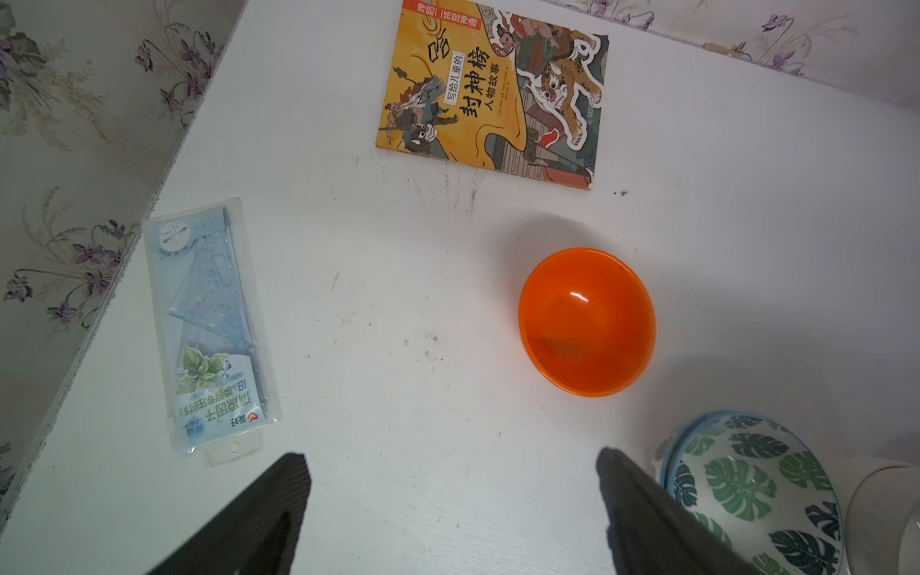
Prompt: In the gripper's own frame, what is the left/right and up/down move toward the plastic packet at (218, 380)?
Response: left 20.4 centimetres; down 10.8 centimetres

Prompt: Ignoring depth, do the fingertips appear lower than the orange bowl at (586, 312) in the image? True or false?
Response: true

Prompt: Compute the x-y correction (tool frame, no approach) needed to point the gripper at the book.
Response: right 4.5 centimetres; up 11.5 centimetres

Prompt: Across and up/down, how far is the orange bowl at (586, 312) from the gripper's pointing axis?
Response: right 12.3 centimetres; down 7.1 centimetres

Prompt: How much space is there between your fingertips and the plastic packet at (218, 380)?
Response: around 27.6 centimetres

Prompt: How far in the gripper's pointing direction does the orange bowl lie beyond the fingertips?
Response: around 19.6 centimetres

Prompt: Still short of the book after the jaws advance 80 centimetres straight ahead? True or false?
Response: false

